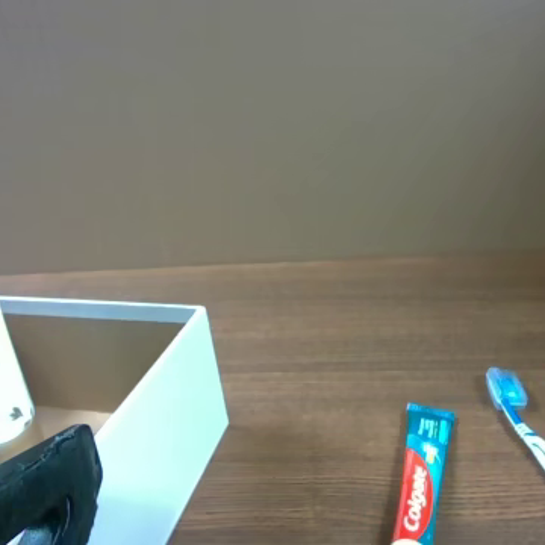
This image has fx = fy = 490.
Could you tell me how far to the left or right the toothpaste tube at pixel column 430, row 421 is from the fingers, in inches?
2.3 in right
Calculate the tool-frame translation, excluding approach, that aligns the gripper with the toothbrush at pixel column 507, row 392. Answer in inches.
4.8 in right and 6.6 in down
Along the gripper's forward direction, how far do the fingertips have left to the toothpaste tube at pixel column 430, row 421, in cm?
About 20.2 cm
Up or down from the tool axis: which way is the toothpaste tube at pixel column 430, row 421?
Down
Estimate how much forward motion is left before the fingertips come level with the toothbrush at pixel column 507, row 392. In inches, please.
About 9.0 in
